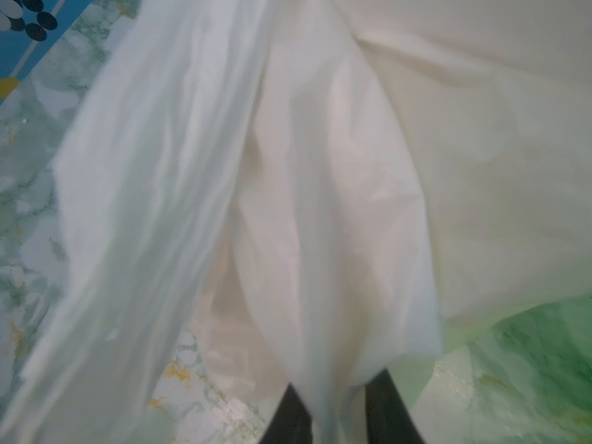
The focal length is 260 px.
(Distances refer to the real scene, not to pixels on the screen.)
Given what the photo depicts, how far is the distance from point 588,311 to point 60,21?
59.9 centimetres

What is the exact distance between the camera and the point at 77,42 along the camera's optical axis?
305 millimetres

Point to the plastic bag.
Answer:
(328, 233)

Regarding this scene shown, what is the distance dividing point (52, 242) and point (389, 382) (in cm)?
29.1

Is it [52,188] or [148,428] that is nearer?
[148,428]

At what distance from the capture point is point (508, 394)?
13.1cm

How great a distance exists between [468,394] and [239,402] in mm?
144

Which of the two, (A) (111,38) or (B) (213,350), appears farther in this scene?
(A) (111,38)

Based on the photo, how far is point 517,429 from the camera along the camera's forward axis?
0.417 ft

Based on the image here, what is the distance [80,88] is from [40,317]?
7.84 inches

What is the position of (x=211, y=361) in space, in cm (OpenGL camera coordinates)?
(-5.5, -8.9, -18.7)

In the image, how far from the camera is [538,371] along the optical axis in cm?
12.8

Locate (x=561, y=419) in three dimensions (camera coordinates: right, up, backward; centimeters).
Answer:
(14.9, -10.5, -12.1)

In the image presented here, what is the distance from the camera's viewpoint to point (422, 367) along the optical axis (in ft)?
0.475

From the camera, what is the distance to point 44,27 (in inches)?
14.49

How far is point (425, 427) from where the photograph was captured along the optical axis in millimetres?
142

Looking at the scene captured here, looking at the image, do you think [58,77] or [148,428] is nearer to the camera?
[148,428]

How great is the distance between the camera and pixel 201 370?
0.620 feet
